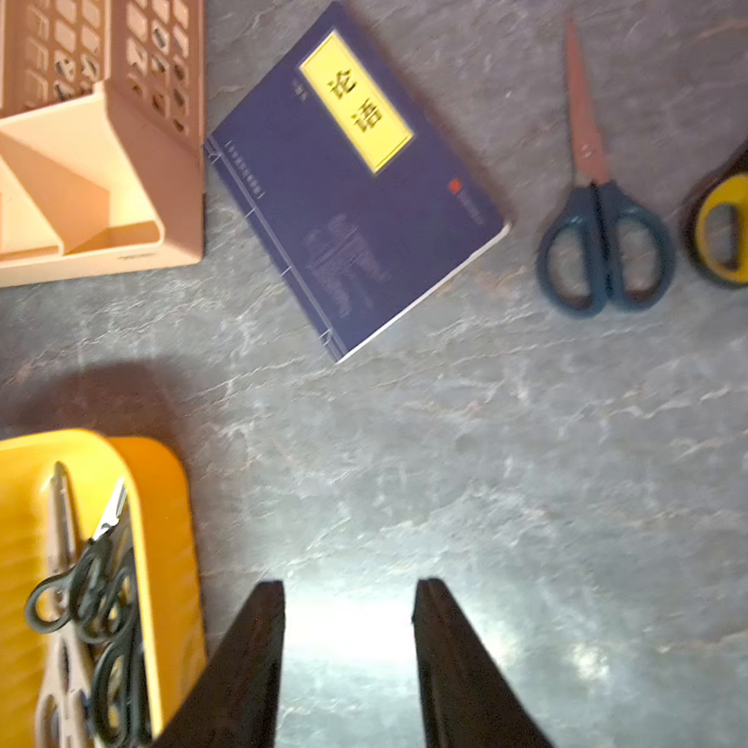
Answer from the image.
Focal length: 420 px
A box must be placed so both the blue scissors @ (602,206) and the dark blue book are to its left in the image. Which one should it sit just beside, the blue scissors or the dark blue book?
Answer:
The blue scissors
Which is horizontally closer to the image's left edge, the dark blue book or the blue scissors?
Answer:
The dark blue book
